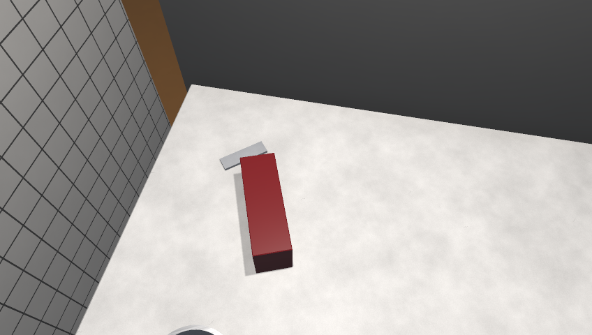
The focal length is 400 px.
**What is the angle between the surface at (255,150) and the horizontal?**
Around 0 deg

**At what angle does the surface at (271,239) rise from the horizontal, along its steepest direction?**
Around 0 deg

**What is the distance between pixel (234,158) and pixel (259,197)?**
Around 11 centimetres

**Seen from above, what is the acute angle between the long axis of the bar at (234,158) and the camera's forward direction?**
Around 60 deg

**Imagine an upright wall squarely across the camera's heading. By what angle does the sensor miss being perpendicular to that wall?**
Around 33 deg

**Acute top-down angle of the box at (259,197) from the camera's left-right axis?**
Around 80 deg

